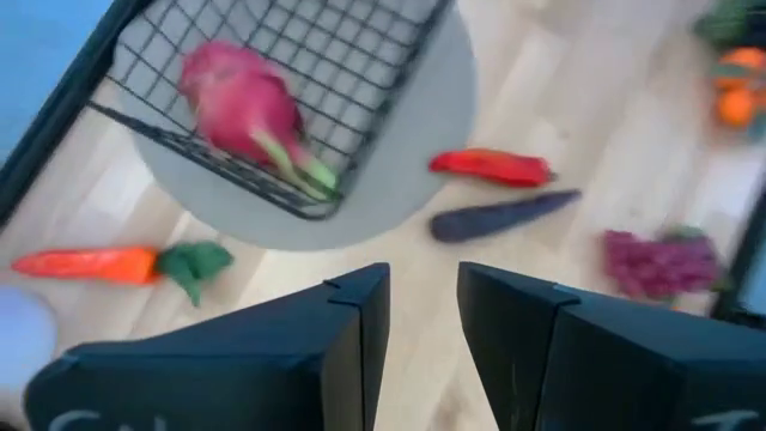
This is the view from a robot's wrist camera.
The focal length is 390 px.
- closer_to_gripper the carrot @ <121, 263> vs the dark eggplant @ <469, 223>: The dark eggplant.
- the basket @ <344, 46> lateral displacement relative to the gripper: 6 centimeters to the left.
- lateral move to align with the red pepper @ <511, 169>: 12 centimeters to the right.
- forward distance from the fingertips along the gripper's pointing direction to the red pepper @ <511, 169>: 31 centimeters.
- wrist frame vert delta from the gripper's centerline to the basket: 9 centimeters up.
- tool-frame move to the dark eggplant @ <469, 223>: 7 centimeters to the right / 8 centimeters down / 27 centimeters forward.
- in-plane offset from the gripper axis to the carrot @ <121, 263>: 26 centimeters to the left / 11 centimeters down.
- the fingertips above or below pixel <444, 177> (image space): Below.
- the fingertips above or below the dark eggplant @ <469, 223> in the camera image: Below.
